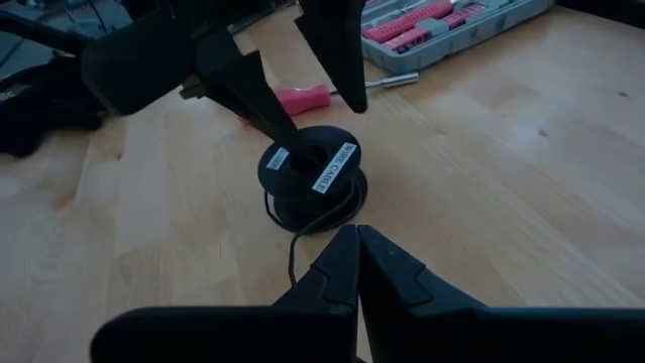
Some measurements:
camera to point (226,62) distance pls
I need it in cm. 14.8 centimeters
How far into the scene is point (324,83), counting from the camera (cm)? 33.7 centimeters
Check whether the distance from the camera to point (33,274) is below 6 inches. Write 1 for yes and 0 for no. 0
